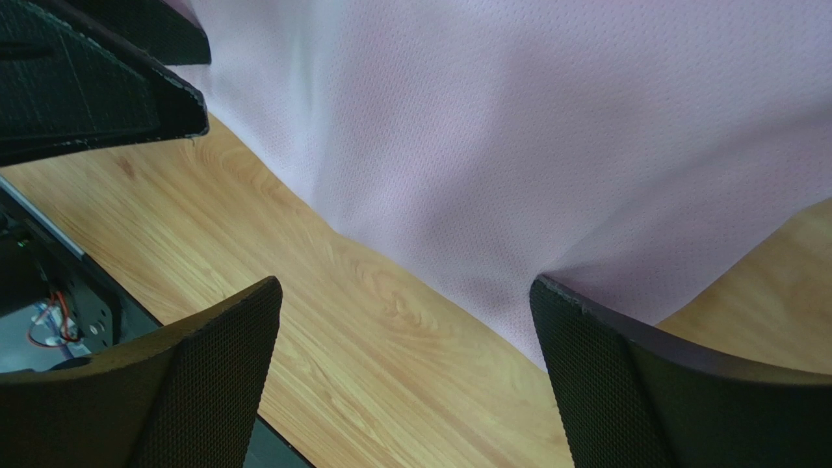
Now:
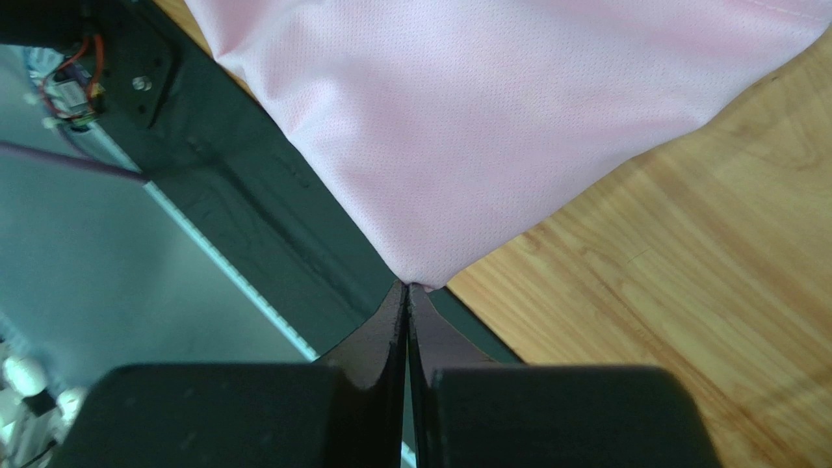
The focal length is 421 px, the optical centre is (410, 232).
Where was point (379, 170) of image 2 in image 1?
out of view
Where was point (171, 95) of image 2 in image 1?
[125, 331]
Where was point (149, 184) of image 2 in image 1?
hidden
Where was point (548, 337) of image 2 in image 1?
out of view
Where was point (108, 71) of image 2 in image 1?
[75, 312]
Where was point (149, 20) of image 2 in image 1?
[94, 276]
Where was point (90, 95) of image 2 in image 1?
[72, 323]
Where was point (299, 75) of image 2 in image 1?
hidden
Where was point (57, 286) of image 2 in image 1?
hidden
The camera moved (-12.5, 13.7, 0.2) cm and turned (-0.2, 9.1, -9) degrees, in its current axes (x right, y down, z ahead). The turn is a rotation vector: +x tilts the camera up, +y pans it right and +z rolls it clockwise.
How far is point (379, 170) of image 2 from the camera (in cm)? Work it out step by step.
Match in image 1: out of view, so can't triangulate
Estimated depth ≈ 17.3 cm
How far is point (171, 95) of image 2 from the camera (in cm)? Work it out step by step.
Match in image 1: (125, 331)
Lens distortion: small
Without the rotation = (125, 331) rotated by (0.2, -9.1, 9) degrees = (1, 285)
Parallax in y = 285 - 95 = 190 px
Pixels from centre = 285 - 232 = 53 px
Depth = (focal length * move down - pixels from centre * move ahead) / parallax = (421 * 13.7 - 53 * 0.2) / 190 = (5767.7 - 10.6) / 190 = 5757.1 / 190 = 30.3 cm
